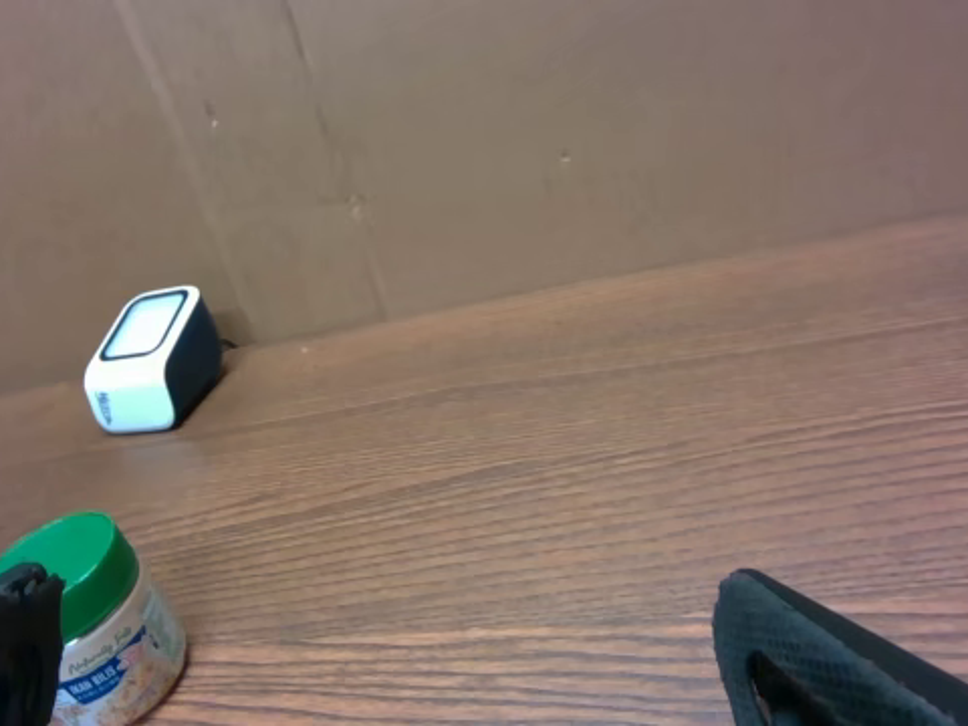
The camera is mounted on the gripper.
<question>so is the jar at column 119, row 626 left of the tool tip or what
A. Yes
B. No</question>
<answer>A</answer>
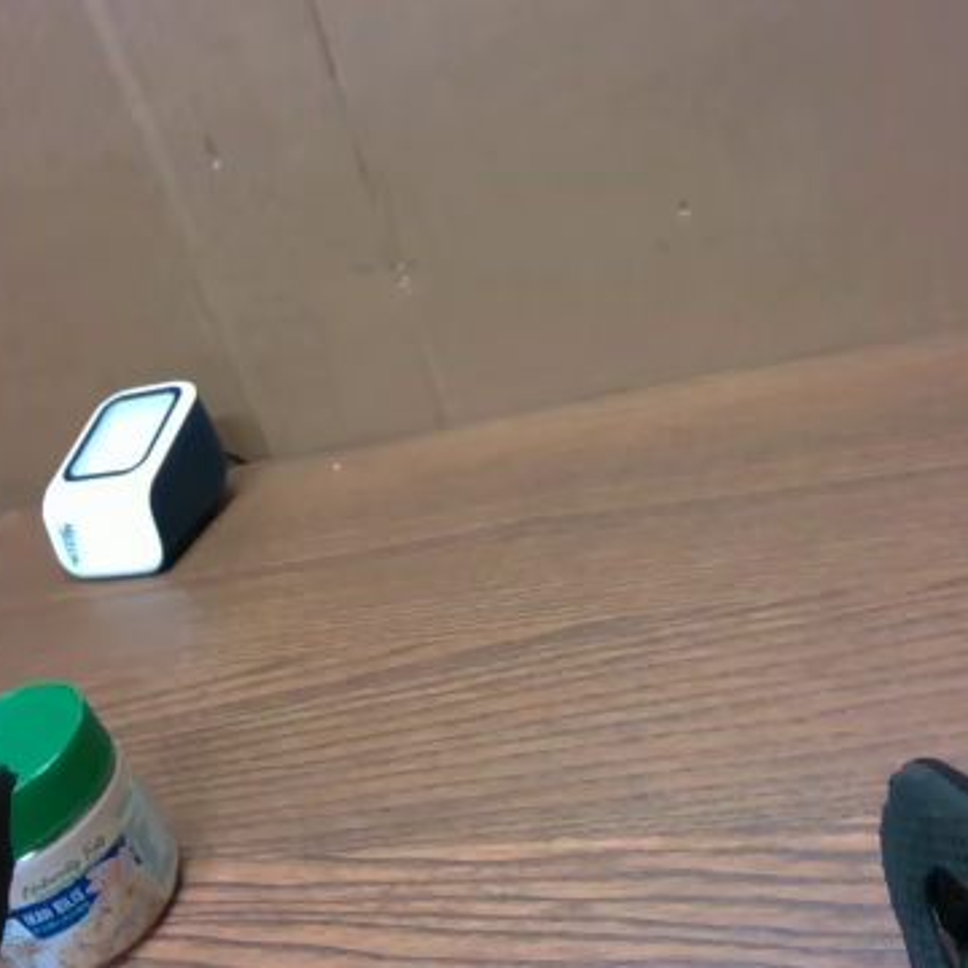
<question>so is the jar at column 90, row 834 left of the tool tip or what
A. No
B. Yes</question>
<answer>B</answer>
